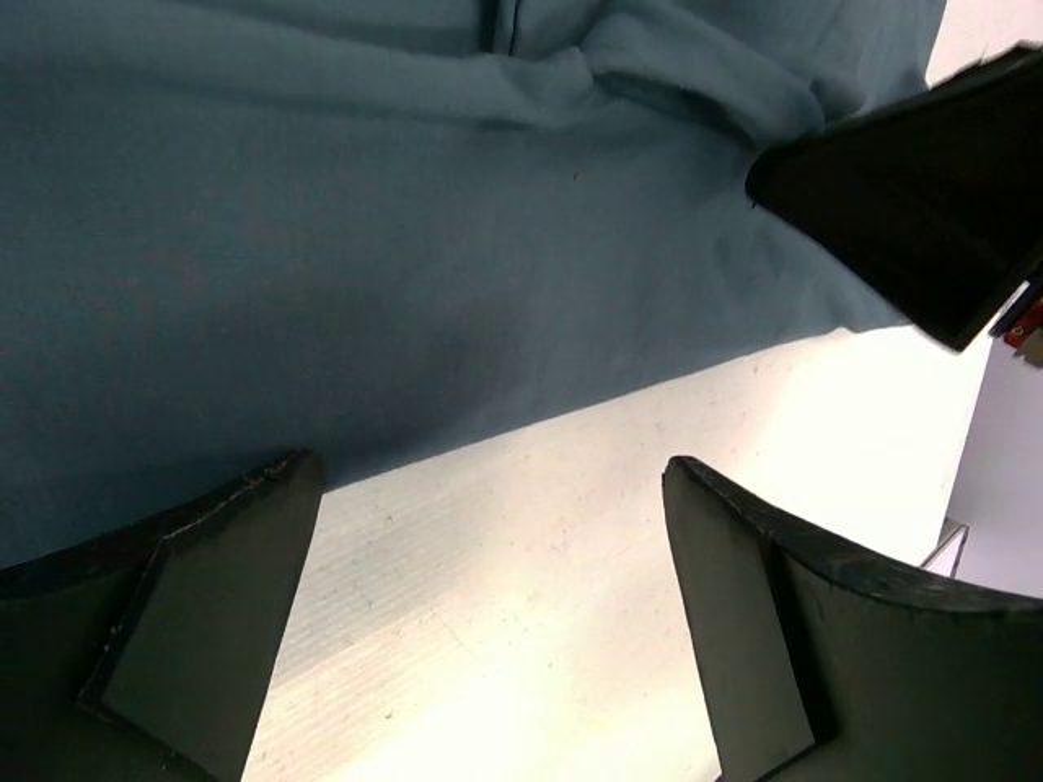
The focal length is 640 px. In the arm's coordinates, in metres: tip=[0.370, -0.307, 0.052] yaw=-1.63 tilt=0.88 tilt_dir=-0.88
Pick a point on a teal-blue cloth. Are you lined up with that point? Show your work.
Teal-blue cloth: at (378, 235)
Where the gripper would land if lowered straight down: (419, 434)
Offset right in the picture ≈ -0.009 m
Offset up in the picture ≈ 0.052 m
Picture right, in the arm's axes = (cos(yaw), sin(yaw)) = (cos(-1.63), sin(-1.63)) = (-0.059, -0.998)
Picture up, in the arm's axes = (-sin(yaw), cos(yaw)) = (0.998, -0.059)
Move = offset right × picture right + offset up × picture up = -0.009 × (-0.059, -0.998) + 0.052 × (0.998, -0.059) = (0.052, 0.006) m
Target = tip + move = (0.370, -0.307) + (0.052, 0.006) = (0.422, -0.301) m
Length of the move = √(0.052² + 0.006²) = 0.052 m
Lined up (within 0.02 m)? 0.052 ≥ 0.02, so no
